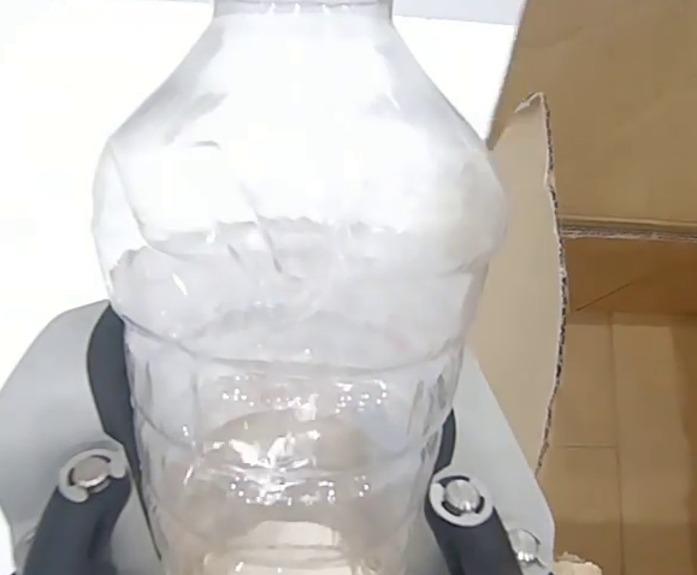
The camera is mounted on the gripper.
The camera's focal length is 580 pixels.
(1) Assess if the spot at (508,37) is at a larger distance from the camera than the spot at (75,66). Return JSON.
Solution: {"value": true}
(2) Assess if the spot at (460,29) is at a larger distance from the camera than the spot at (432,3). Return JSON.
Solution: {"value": false}
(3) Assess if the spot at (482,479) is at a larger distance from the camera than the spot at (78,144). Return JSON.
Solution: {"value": false}
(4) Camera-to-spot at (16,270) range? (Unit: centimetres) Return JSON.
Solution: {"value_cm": 42.6}
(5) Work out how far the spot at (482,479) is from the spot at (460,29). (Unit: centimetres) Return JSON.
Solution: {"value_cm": 53.6}
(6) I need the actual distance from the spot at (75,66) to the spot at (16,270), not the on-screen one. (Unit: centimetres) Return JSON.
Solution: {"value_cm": 18.4}
